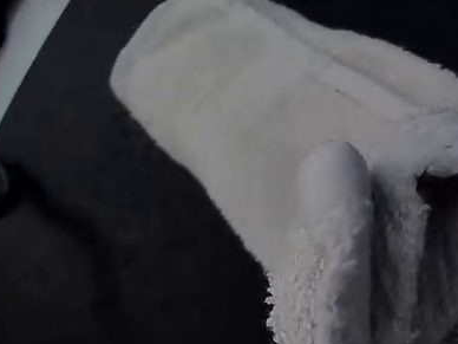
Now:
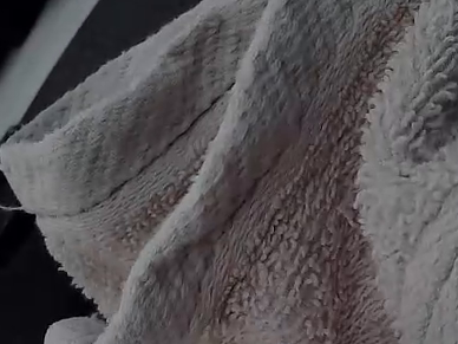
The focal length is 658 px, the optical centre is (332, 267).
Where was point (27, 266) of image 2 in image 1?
[21, 236]
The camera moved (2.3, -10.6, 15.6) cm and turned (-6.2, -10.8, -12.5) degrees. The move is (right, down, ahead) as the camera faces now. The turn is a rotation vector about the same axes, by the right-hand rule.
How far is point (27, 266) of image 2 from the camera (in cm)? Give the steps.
Same point in image 1: (21, 236)
Lens distortion: too large to triangulate
Estimated depth ≈ 28.5 cm
